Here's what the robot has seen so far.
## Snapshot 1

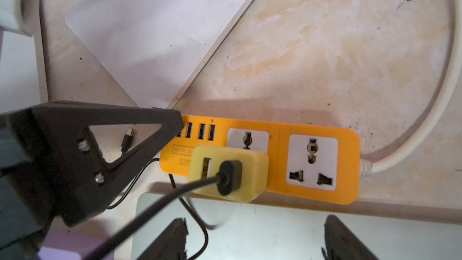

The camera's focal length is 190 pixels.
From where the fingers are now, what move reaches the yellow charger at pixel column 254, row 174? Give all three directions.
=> Should be 0.0 cm to the right, 2.1 cm up and 1.7 cm forward.
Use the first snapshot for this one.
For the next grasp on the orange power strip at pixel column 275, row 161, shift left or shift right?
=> I'd say right.
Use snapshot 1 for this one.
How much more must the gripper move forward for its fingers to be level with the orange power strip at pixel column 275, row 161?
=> 5.5 cm more.
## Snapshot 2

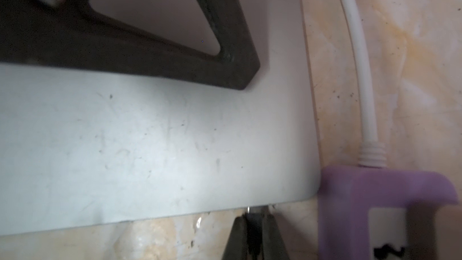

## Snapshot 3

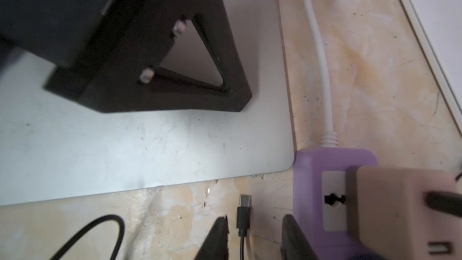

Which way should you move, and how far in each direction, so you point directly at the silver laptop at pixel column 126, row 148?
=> 8.5 cm to the left and 1.9 cm up, roughly.
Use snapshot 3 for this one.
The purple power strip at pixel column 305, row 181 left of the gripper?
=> nope
